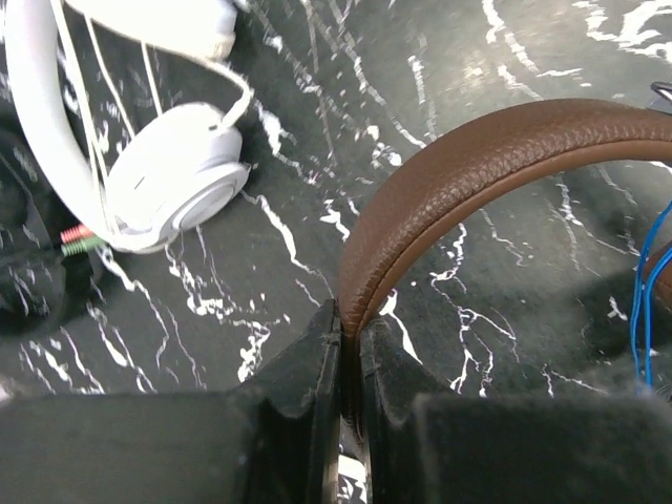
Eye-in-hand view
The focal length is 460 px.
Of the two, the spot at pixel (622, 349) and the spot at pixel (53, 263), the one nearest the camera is the spot at pixel (622, 349).
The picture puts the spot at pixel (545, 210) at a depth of 265 mm.
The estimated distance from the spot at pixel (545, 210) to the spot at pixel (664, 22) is 111 mm.
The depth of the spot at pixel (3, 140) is 317 mm.
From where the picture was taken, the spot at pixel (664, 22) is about 224 mm away.
